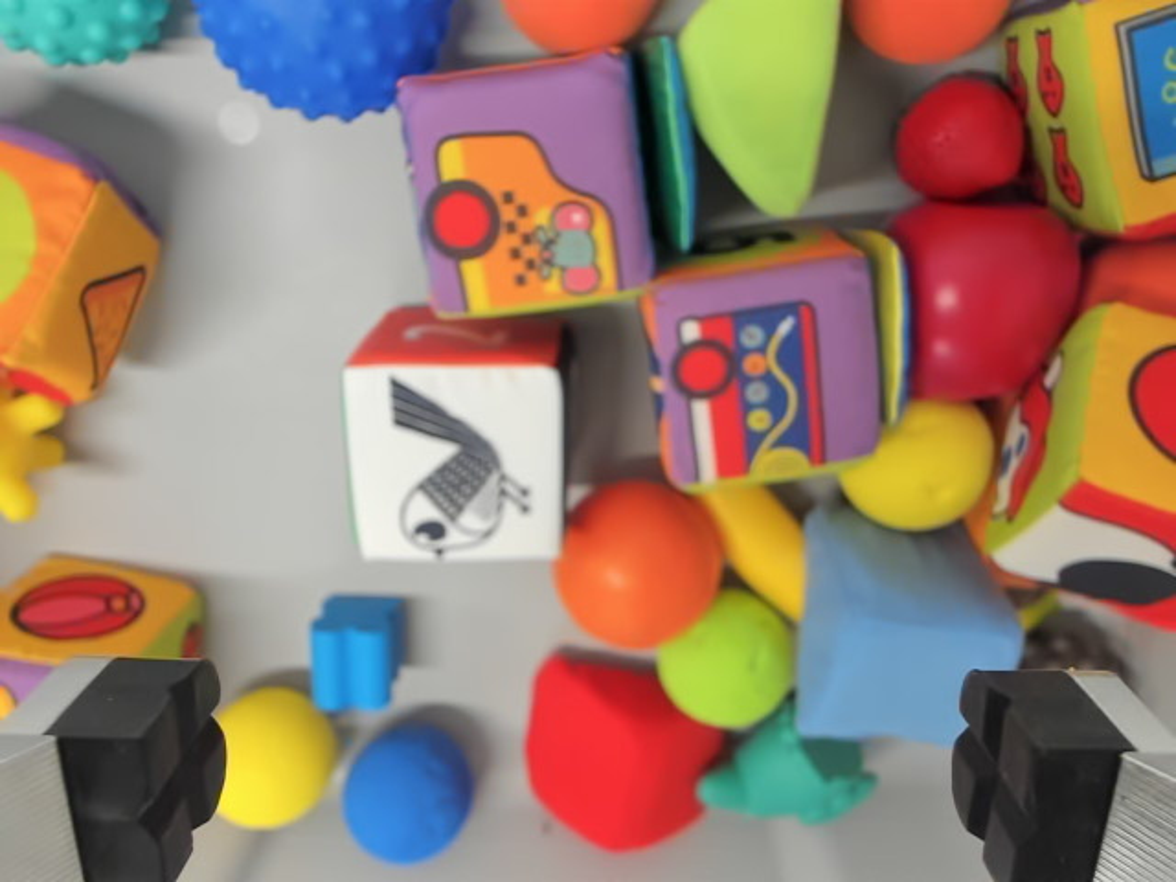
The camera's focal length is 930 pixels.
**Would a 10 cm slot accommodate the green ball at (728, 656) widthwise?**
yes

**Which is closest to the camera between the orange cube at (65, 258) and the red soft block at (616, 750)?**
the orange cube

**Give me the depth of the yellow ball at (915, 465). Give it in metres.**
~0.366 m

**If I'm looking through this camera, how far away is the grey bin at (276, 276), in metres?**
~0.397 m

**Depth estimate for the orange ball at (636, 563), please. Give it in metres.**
~0.372 m

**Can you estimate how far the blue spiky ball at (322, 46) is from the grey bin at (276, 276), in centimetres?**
~12.1 cm

